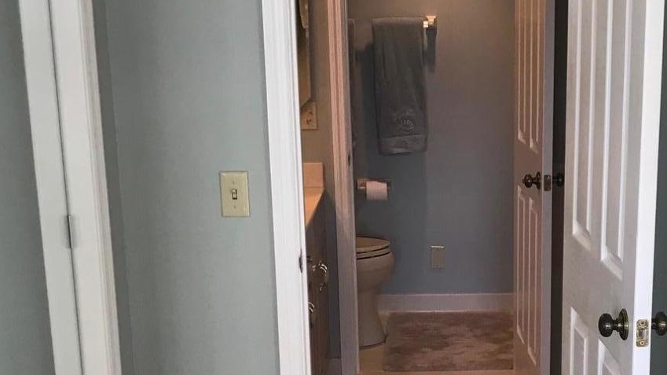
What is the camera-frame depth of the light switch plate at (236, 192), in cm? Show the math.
Edge pixels: (233, 171), (236, 218)
True span across the line of sight ≈ 11.8 cm
Apparent span = √((236 - 233)² + (218 - 171)²) = 47 px
Focal length ≈ 1270 px
Distance = focal length × true span / apparent span = 1270 × 11.8 / 47 = 318.9 cm
